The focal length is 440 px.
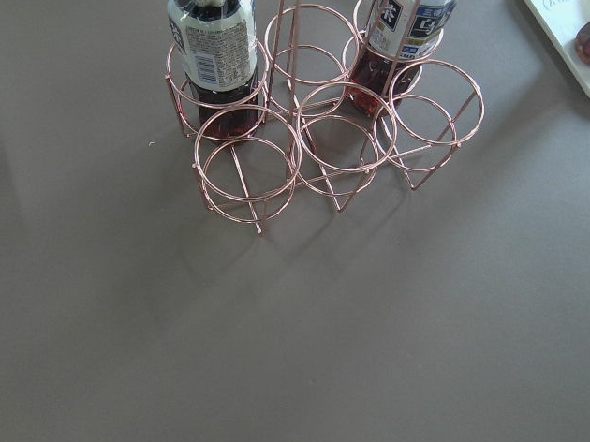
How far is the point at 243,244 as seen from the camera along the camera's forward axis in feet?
1.47

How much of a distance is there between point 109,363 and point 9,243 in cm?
15.5

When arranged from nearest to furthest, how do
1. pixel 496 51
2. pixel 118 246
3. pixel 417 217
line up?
1. pixel 118 246
2. pixel 417 217
3. pixel 496 51

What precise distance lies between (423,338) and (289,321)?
136 millimetres

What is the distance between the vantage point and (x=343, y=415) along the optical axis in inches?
16.06

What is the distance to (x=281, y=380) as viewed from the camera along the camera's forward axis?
412 millimetres

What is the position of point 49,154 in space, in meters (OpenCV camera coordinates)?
(-0.258, -0.070, 0.456)

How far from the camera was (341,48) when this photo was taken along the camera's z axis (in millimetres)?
534

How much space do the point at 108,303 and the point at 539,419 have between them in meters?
0.43

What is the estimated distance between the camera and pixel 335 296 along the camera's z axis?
17.37 inches

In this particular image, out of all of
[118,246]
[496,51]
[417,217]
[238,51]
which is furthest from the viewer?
[496,51]

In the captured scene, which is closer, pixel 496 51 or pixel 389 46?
pixel 389 46

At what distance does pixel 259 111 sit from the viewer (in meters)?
0.46

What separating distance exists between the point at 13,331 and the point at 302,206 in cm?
30.0

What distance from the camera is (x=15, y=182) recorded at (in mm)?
444

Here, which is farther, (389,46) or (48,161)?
(48,161)

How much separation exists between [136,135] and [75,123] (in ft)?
0.22

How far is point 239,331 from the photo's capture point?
0.42m

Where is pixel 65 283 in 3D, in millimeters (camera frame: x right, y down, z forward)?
(-222, 60, 419)

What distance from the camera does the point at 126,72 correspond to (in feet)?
1.62

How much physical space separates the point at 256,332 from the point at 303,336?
0.154ft

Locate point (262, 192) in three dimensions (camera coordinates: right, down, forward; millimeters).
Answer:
(-35, -31, 467)

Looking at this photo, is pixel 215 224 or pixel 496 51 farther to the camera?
pixel 496 51
